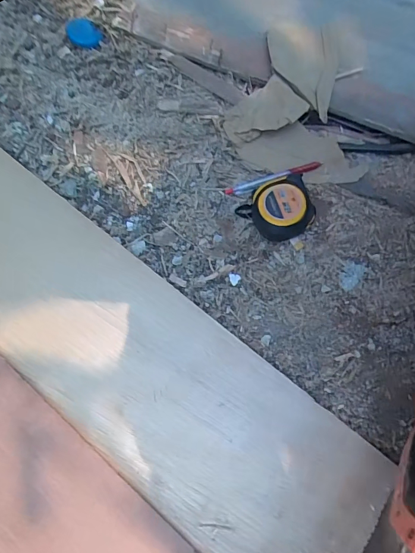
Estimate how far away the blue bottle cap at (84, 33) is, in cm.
61.8
